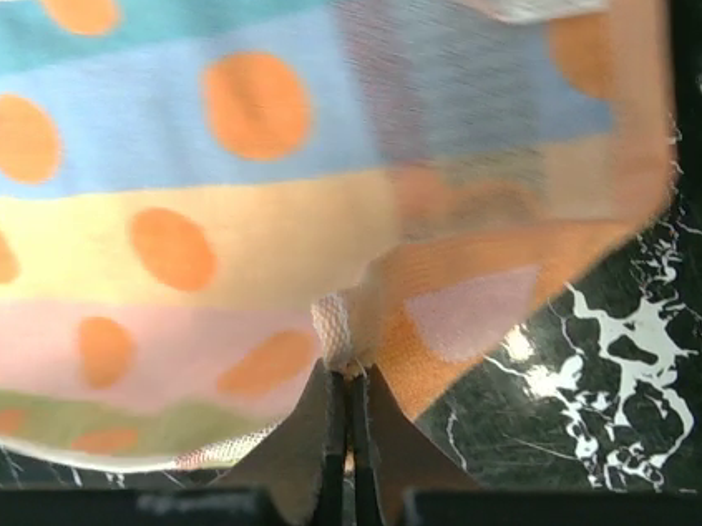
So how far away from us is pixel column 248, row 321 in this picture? 0.298 m
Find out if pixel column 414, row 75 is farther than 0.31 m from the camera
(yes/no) no
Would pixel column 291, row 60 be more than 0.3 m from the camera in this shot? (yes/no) no
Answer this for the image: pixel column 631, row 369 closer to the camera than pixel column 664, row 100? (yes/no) no
